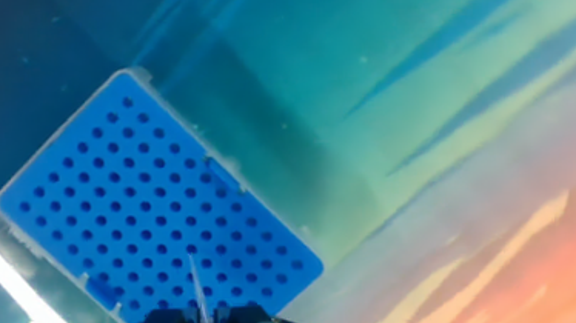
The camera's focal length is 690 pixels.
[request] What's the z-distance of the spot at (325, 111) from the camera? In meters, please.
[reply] About 0.317 m from the camera.
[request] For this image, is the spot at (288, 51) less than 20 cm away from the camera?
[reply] No.
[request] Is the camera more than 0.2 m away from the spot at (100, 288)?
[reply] Yes.
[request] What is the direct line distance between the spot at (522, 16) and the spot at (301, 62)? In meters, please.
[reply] ~0.097 m
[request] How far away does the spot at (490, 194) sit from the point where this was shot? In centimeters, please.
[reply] 33.1 cm or so.
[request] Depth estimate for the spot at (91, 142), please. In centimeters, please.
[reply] 27.8 cm, roughly.
